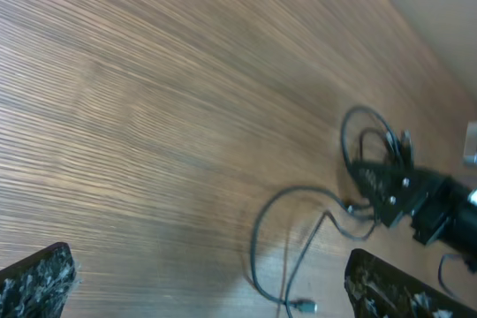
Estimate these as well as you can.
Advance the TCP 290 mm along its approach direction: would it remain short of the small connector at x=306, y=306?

no

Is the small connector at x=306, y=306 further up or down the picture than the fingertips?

The small connector at x=306, y=306 is further down in the picture.

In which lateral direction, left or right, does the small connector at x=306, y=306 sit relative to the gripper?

From what I can see, right.

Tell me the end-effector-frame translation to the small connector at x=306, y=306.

It's 107 mm right, 224 mm down and 150 mm forward.

